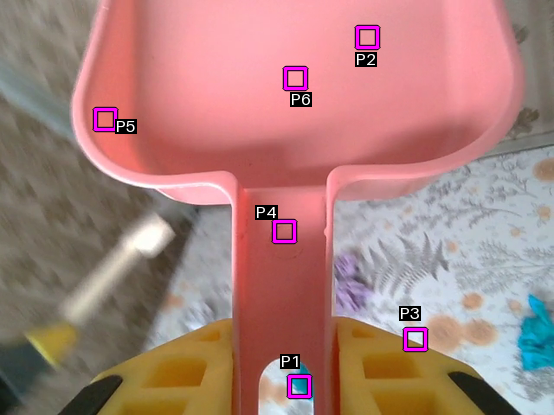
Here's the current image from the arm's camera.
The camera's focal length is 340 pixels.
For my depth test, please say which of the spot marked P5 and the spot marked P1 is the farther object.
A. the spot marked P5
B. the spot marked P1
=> B.
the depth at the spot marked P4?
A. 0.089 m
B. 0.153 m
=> A.
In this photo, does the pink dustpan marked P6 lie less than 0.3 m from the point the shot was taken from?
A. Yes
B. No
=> A.
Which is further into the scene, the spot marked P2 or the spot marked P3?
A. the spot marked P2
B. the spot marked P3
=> B.
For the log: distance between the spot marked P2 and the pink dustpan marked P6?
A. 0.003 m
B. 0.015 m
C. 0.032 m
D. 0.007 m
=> C.
